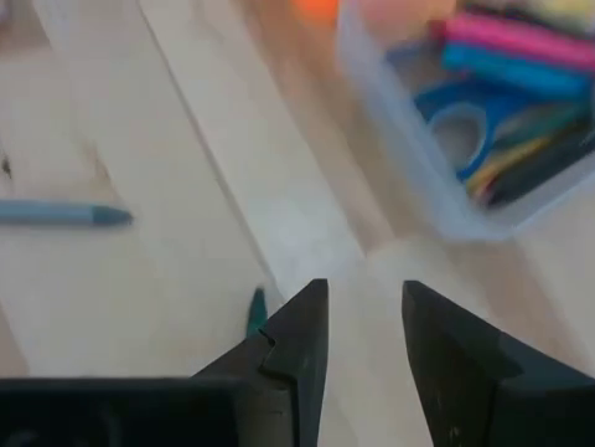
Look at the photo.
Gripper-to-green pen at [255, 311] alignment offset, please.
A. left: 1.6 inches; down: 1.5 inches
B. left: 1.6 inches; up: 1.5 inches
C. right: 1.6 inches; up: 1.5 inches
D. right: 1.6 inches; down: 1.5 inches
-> A. left: 1.6 inches; down: 1.5 inches
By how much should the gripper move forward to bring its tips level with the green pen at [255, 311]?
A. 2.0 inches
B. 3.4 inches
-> A. 2.0 inches
